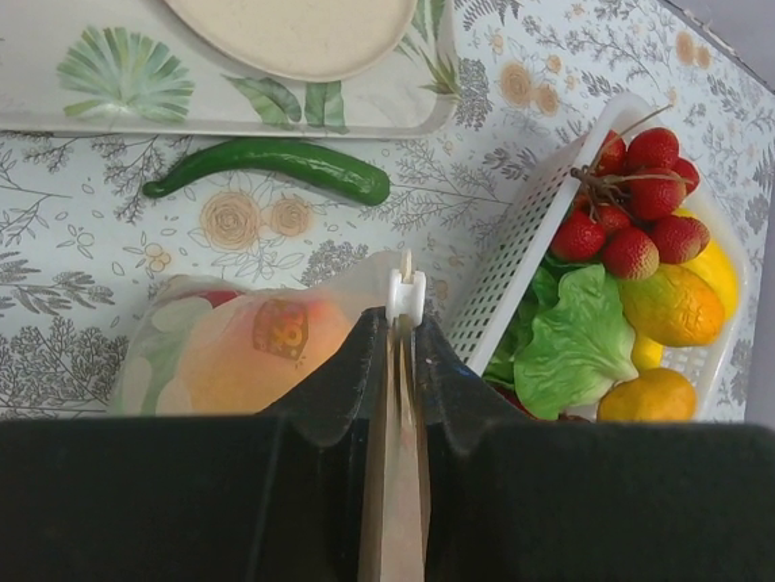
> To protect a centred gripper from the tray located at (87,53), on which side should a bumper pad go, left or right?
left
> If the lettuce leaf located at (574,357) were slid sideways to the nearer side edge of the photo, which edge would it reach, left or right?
right
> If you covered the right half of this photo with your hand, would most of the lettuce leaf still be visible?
no
